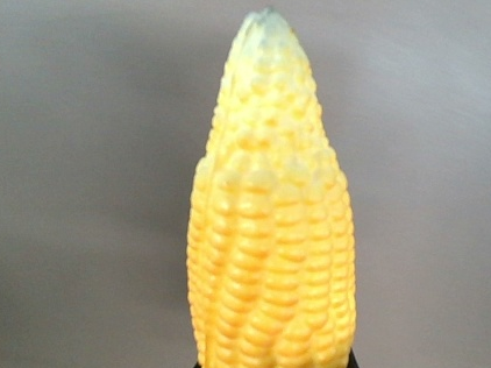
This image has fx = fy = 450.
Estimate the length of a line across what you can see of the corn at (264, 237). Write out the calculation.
Real size ≈ 4.1 cm
Opposite edges: (187, 239), (352, 236)
Size in pixels = √((352 − 187)² + (239 − 236)²) = 165 px
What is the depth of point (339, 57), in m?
0.284
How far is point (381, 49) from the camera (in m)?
0.282
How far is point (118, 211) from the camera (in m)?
0.314
